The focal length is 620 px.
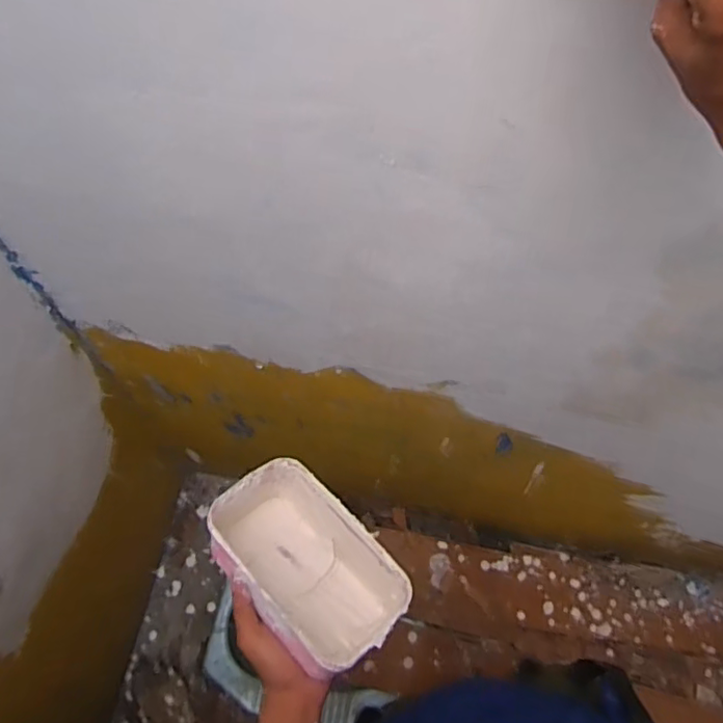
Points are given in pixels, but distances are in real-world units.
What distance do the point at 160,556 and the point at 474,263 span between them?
1.179 meters

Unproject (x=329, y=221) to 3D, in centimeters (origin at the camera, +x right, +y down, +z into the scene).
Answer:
(-3.4, -15.0, 66.1)

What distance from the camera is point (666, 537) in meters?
1.497

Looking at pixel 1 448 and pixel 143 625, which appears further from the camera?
pixel 143 625

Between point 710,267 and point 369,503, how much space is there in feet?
3.680

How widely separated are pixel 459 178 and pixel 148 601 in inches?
51.79

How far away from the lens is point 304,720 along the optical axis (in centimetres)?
55.0

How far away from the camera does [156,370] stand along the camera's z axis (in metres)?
1.207

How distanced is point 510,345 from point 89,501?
828mm

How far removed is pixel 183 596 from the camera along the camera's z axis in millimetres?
1520

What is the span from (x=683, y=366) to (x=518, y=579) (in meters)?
0.976

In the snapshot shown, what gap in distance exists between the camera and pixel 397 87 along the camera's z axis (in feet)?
1.615

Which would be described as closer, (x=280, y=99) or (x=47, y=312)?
(x=280, y=99)

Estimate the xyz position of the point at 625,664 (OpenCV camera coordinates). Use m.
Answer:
(0.647, 0.741, 1.510)

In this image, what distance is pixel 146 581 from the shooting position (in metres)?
1.459

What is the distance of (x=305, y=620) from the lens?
0.592m

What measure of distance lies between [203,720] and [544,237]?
1.294 m

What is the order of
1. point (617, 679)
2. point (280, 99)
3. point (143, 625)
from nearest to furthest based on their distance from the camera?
point (280, 99), point (617, 679), point (143, 625)

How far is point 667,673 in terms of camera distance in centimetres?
148.5

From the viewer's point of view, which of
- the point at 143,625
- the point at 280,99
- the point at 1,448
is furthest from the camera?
the point at 143,625

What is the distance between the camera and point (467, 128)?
0.505m

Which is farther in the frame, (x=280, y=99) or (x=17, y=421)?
(x=17, y=421)

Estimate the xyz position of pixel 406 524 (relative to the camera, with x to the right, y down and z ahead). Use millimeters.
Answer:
(115, 413, 1570)
